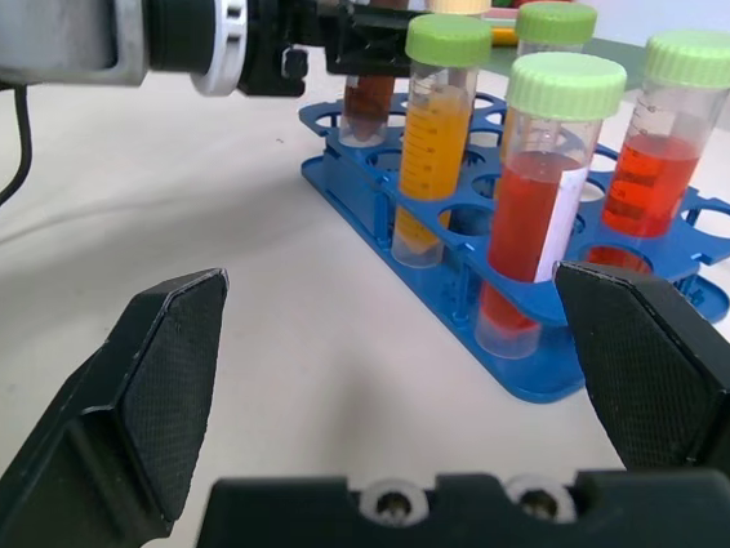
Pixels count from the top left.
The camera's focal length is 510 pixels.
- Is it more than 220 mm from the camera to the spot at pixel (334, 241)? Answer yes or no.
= Yes.
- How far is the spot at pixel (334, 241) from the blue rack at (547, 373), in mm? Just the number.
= 138
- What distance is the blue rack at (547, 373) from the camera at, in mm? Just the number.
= 206
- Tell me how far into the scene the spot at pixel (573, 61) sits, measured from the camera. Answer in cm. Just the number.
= 16.1
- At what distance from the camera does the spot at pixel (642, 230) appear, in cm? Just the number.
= 21.3
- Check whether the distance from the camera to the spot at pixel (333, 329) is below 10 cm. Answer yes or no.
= No.
